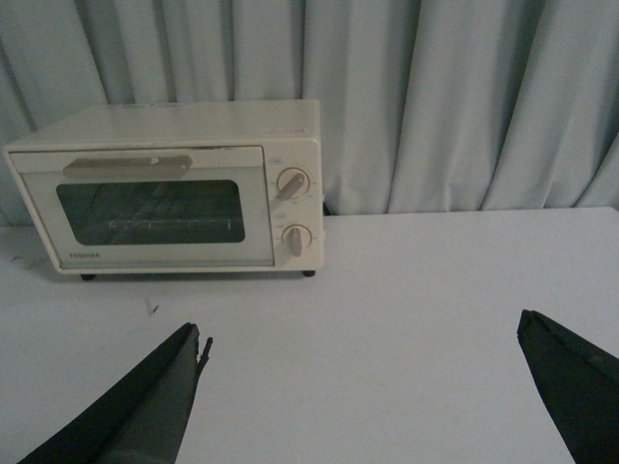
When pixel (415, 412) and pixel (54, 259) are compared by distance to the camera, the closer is pixel (415, 412).
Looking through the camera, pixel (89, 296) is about 506 millimeters away.
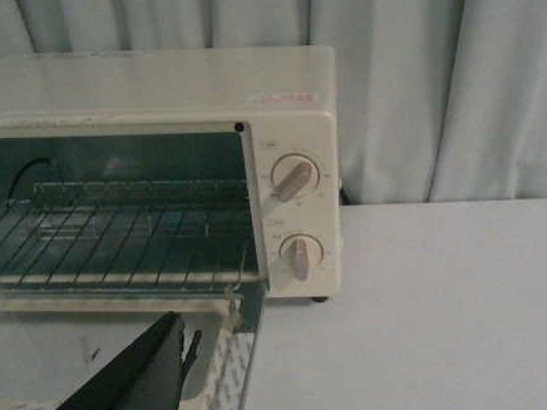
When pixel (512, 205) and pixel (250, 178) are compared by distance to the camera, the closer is pixel (250, 178).
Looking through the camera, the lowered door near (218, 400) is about 386 millimeters away.
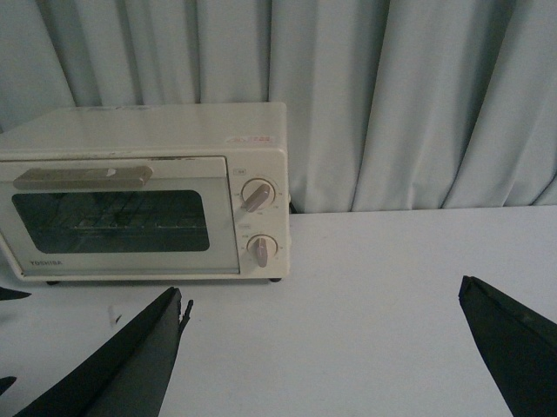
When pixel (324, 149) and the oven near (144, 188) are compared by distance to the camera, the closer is the oven near (144, 188).
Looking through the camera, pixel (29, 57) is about 483 millimeters away.
